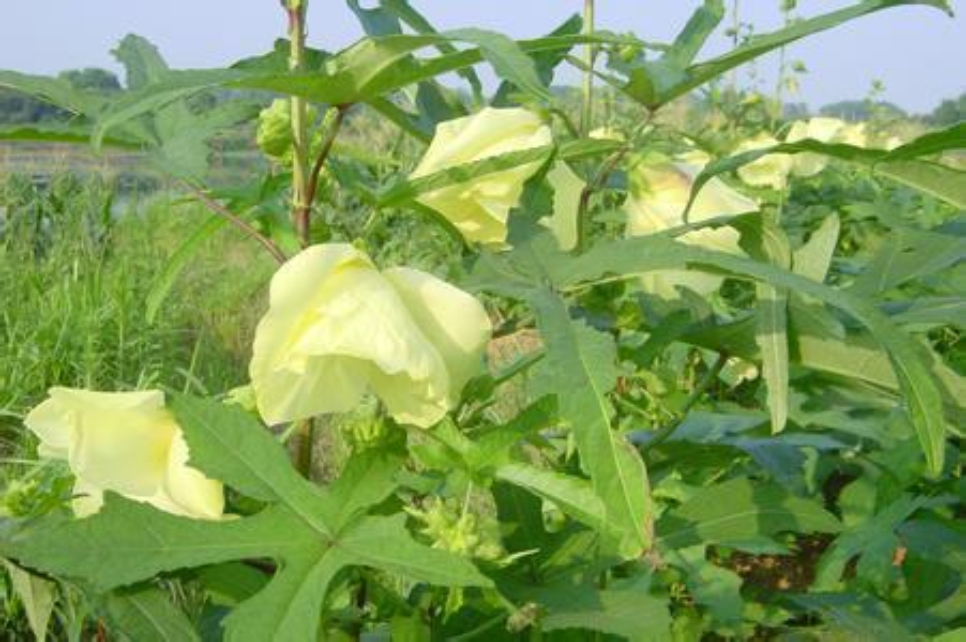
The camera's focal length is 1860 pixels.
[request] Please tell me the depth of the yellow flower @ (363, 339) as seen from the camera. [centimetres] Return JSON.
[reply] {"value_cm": 75.7}
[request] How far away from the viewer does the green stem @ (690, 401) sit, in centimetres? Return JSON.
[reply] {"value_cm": 96.4}
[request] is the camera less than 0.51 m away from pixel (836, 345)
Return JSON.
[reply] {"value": false}
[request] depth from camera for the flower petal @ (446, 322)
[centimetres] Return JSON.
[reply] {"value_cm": 78.7}
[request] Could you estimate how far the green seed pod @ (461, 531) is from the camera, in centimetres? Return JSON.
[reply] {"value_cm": 80.5}
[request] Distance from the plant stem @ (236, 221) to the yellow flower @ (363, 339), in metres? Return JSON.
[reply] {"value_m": 0.136}
